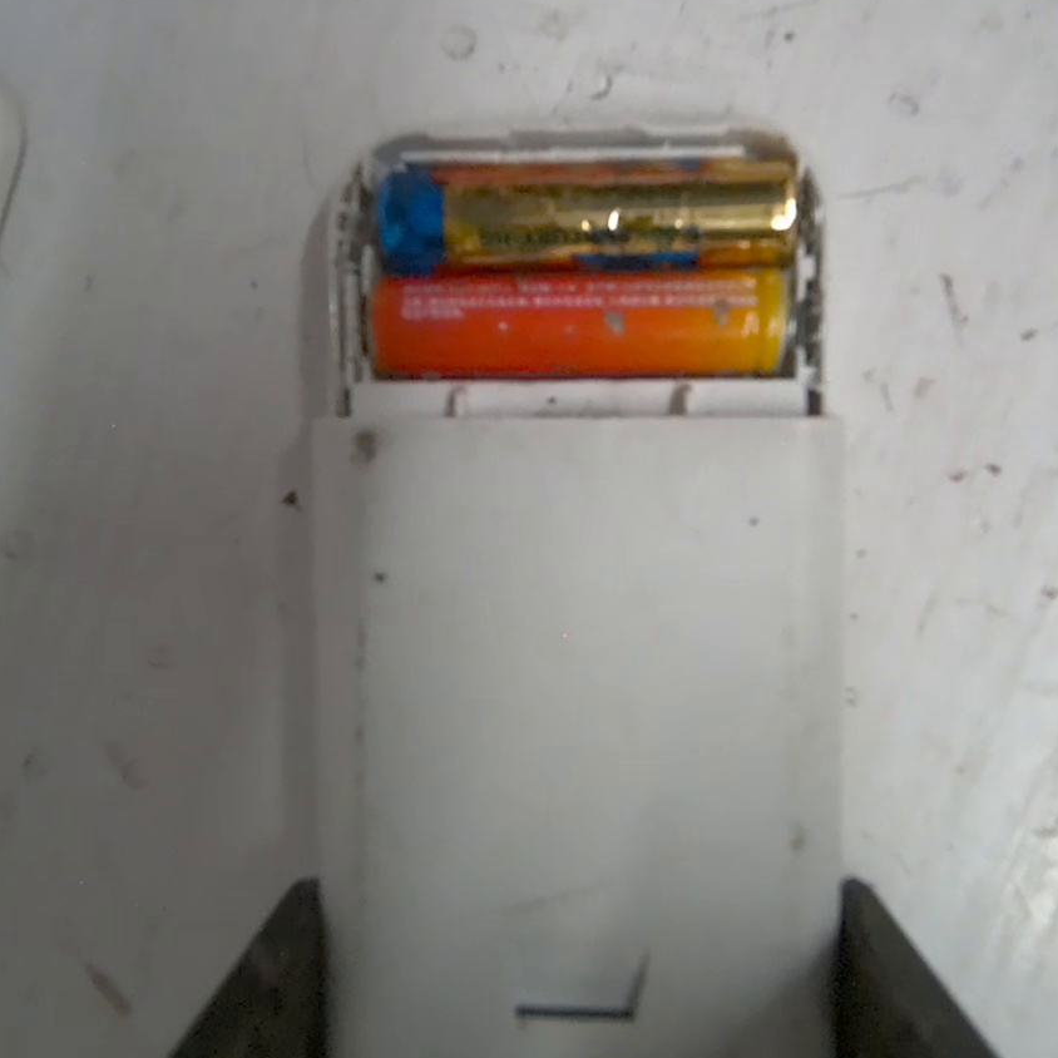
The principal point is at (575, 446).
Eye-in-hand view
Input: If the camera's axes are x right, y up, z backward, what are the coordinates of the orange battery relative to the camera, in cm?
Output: (-0.7, 1.0, -8.6)
